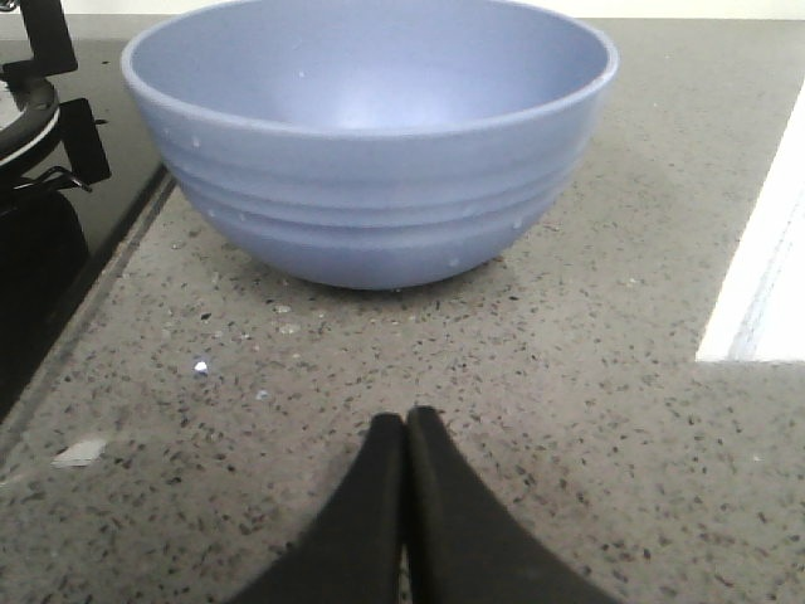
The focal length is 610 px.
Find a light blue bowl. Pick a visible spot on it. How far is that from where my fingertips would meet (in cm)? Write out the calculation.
Where the fingertips would meet: at (410, 455), depth ≈ 11.7 cm
Light blue bowl: at (371, 151), depth ≈ 13.9 cm
Forward = object depth − fingertip depth = 13.9 − 11.7 = 2.2 cm
Right of the fingertips ≈ -0.9 cm
Down from the fingertips ≈ -6.3 cm
Distance = √(forward² + right² + down²) = √(2.2² + (-0.9)² + (-6.3)²) = 6.7 cm
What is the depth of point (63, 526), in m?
0.140
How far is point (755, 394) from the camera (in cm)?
18.0
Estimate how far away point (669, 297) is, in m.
0.215
